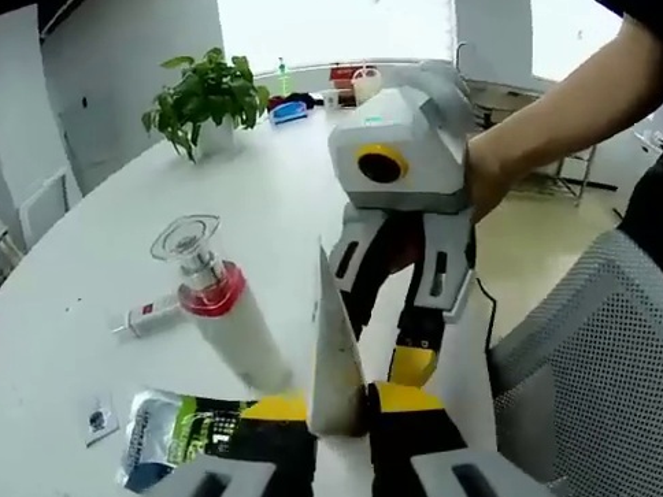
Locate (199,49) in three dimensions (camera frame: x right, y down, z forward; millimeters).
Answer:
(-1094, -1647, 1791)

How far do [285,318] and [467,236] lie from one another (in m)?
0.215

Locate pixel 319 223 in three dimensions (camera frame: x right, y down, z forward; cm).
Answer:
(-1.8, -3.8, 44.1)

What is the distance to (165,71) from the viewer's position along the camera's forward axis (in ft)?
6.176

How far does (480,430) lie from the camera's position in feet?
0.596

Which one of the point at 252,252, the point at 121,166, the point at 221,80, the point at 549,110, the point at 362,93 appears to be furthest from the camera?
the point at 121,166

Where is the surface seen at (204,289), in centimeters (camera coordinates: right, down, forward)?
(-7.4, 2.4, 15.7)

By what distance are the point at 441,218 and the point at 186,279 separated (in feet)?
0.504

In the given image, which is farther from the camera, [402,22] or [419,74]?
[402,22]

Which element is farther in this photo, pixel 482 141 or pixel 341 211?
pixel 341 211

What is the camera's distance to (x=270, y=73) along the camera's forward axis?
1943mm

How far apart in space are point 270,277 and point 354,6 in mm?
2192

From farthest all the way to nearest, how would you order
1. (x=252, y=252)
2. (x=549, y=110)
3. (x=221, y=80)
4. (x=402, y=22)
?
(x=402, y=22)
(x=221, y=80)
(x=252, y=252)
(x=549, y=110)

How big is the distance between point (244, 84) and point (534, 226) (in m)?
1.879

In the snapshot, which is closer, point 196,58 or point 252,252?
point 252,252

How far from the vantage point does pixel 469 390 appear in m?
0.213

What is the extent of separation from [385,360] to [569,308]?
17.1cm

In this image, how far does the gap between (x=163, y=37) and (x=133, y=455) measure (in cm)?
282.5

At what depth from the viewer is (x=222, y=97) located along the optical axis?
2.177ft

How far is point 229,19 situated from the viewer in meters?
1.662

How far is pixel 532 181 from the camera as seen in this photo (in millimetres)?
2040

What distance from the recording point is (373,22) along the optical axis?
1.632 meters

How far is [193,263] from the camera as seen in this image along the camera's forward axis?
14.6cm
